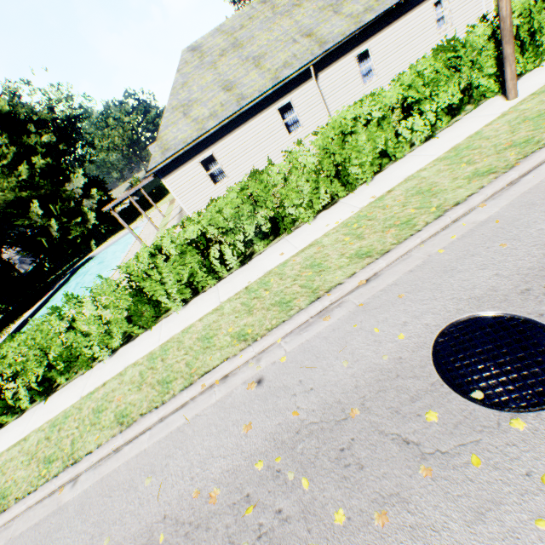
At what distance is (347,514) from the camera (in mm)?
2416

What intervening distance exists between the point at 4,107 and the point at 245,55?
3081 cm

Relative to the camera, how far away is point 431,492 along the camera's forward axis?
2250mm

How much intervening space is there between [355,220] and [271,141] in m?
11.0

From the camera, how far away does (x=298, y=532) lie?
2500 mm

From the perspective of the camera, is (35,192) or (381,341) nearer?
(381,341)

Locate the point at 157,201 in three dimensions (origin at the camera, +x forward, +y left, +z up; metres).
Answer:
(45.47, 19.25, 11.86)

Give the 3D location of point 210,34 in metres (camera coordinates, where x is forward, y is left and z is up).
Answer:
(16.42, 3.72, 14.34)

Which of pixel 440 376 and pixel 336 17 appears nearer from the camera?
pixel 440 376

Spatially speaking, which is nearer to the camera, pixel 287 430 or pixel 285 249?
pixel 287 430

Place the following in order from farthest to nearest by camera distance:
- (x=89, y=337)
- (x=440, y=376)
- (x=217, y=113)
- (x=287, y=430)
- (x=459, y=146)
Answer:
(x=217, y=113) → (x=89, y=337) → (x=459, y=146) → (x=287, y=430) → (x=440, y=376)

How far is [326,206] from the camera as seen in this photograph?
7539mm

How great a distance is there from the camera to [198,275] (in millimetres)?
7152

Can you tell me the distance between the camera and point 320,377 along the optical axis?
3635mm

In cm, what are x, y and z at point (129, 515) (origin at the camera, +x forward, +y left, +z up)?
(354, 186, -316)

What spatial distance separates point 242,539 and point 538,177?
6.41m

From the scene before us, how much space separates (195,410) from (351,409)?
8.44 feet

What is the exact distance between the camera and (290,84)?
1423 centimetres

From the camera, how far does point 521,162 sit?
470 cm

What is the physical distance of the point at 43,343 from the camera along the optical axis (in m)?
6.80

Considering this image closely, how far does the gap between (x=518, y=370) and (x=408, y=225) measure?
9.86 ft

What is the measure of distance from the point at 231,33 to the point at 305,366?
19.8m

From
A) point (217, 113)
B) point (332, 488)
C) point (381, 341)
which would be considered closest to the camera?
point (332, 488)
